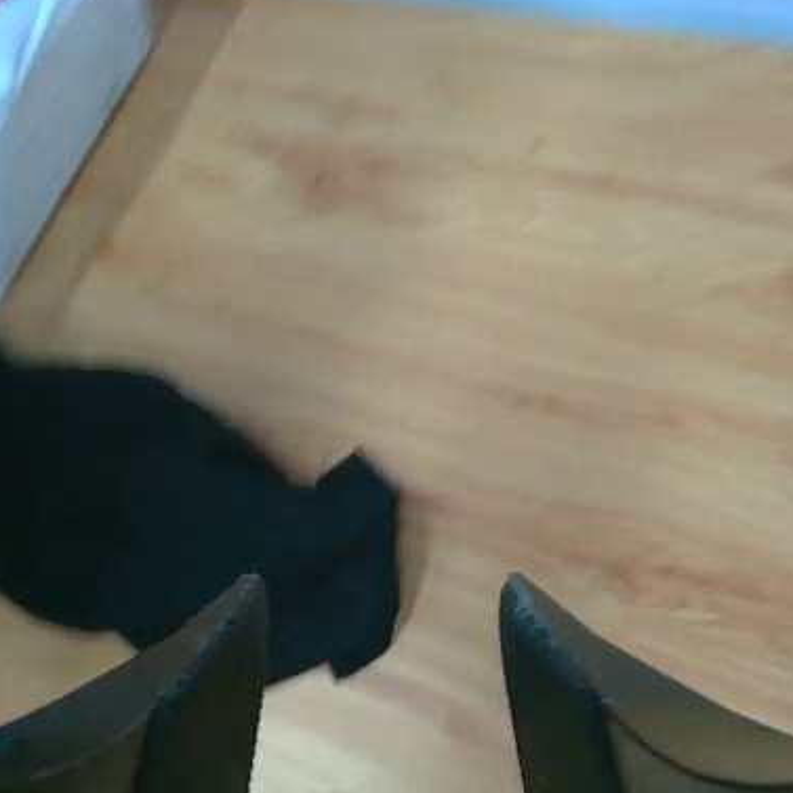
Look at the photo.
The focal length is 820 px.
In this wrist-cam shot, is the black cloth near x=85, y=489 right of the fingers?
No

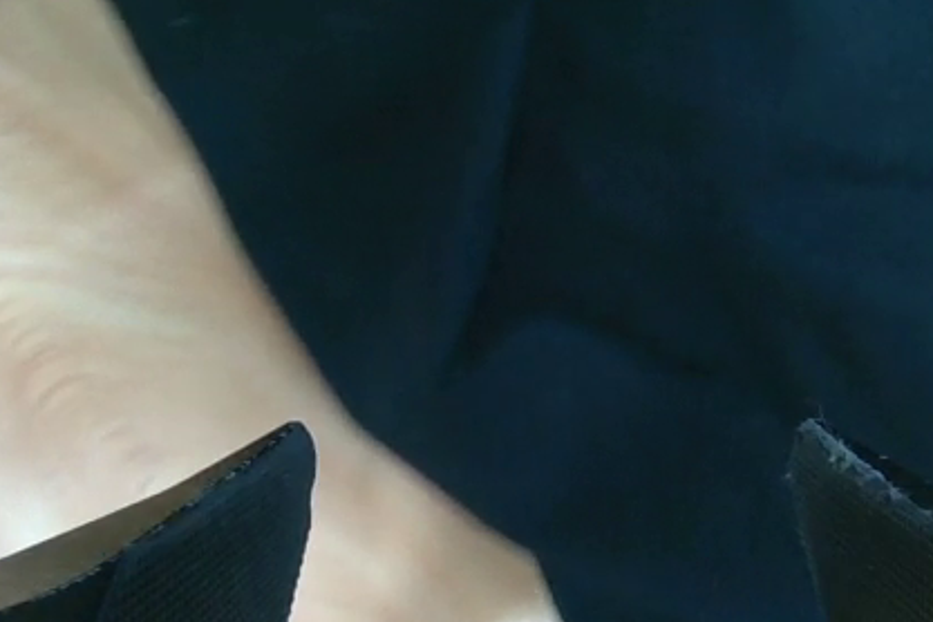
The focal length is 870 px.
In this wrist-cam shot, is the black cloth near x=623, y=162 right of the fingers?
Yes

